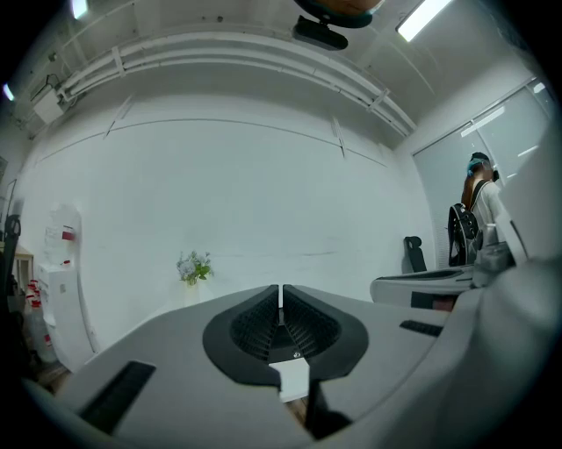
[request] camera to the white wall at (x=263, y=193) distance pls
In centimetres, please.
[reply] 81.4cm
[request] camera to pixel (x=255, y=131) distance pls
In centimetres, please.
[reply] 89.8cm
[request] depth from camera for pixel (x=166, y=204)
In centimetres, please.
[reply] 61.8cm
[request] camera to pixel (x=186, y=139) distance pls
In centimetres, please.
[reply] 72.0cm
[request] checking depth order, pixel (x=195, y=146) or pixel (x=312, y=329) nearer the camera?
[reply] pixel (x=312, y=329)
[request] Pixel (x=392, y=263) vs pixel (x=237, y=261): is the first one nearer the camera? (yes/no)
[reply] no
